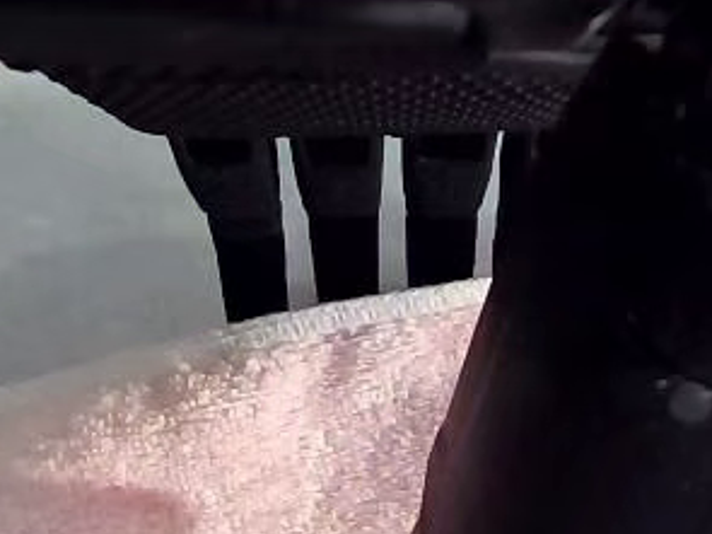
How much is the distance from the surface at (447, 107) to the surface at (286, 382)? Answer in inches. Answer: Approximately 3.0 inches
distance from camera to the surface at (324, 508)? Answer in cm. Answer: Approximately 13.4 centimeters
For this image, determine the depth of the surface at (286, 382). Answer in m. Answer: Approximately 0.135 meters
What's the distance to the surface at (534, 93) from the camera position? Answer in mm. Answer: Approximately 65 millimeters
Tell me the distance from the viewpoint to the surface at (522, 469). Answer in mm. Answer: Approximately 56 millimeters
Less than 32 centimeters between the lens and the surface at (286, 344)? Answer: Yes
